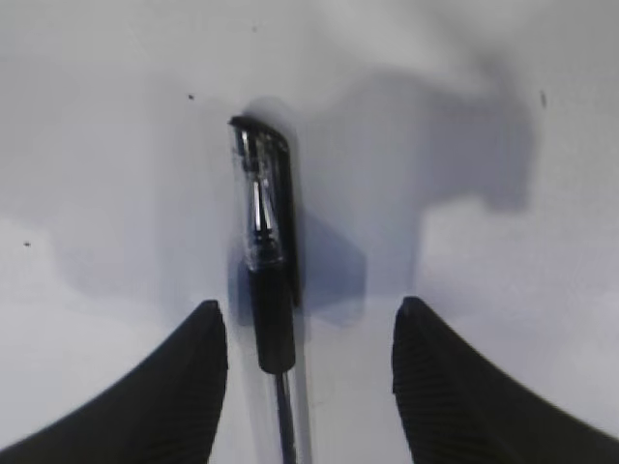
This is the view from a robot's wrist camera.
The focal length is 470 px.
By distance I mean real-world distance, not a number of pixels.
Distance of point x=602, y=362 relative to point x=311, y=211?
Estimated: 9.4 cm.
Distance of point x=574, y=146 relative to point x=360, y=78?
Estimated: 5.4 cm.
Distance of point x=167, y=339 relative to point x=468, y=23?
Estimated: 9.3 cm.
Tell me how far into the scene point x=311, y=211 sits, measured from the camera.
That's 12.0 cm.
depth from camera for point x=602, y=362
Somewhere near 13.6 cm.
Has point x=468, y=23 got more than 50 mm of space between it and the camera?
Yep
